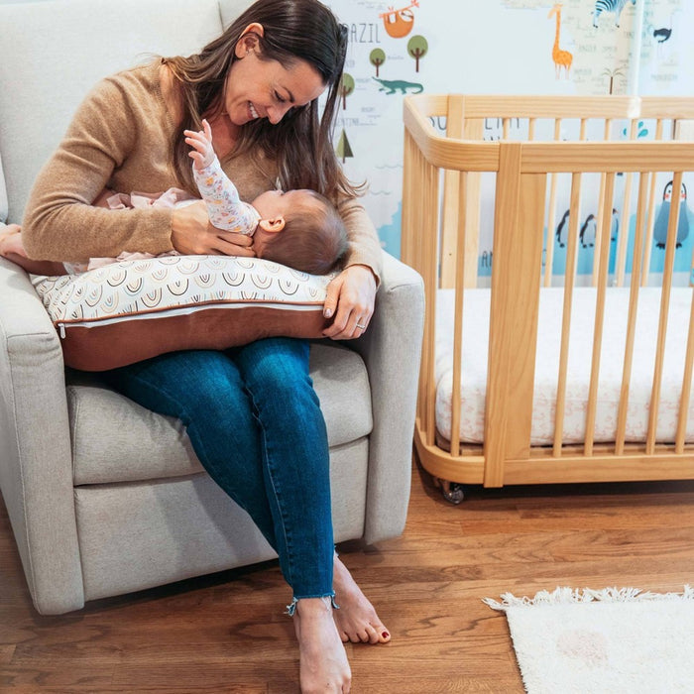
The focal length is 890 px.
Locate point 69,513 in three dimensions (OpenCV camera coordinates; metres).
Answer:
(-0.45, 0.27, 1.45)

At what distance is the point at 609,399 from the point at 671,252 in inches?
13.5

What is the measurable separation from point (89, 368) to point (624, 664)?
100 cm

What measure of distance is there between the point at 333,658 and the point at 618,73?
6.38 feet

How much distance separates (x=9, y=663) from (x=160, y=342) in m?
0.60

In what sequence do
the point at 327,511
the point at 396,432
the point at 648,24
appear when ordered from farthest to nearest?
the point at 648,24, the point at 396,432, the point at 327,511

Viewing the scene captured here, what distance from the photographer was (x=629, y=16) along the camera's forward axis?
2535 millimetres

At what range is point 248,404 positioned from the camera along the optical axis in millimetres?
1425

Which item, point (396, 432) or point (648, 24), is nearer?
point (396, 432)

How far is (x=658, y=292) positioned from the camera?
2.33m

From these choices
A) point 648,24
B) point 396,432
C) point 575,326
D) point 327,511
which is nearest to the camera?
point 327,511

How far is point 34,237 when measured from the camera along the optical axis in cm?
146

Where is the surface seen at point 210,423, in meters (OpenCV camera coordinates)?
(-0.21, 0.12, 1.39)

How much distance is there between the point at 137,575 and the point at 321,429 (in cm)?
44

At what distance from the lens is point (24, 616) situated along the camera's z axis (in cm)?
161

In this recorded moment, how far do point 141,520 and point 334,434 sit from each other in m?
0.36

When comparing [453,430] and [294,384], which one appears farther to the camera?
[453,430]

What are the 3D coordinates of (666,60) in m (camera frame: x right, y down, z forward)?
(0.94, -0.84, 2.61)

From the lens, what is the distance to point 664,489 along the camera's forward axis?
6.69ft

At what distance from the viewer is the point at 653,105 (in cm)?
232

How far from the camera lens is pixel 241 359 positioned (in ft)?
4.90

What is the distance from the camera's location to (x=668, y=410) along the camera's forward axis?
194 cm

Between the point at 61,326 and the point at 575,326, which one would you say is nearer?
the point at 61,326
